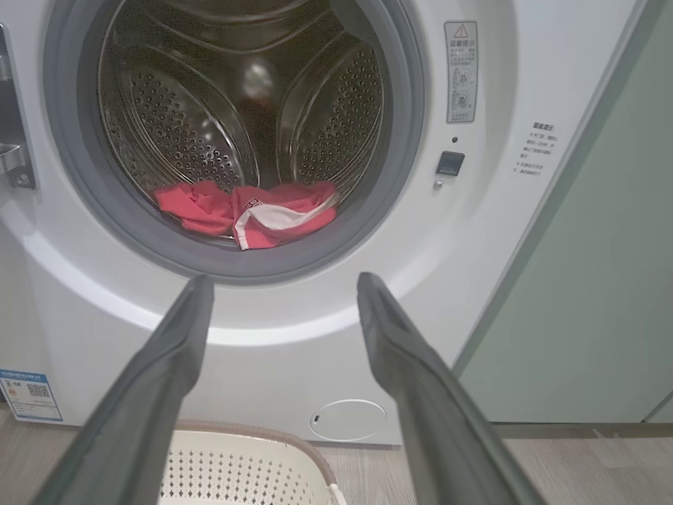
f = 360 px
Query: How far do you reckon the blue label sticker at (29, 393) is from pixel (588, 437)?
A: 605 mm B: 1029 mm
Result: B
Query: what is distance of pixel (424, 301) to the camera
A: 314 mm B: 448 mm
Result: B
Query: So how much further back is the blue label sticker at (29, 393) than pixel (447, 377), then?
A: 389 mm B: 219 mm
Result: A
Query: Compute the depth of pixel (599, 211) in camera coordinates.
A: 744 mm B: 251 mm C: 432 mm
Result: C
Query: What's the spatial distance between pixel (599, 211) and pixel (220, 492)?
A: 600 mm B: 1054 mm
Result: A
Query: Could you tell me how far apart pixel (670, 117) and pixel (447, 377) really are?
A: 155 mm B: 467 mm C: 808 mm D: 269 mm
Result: B
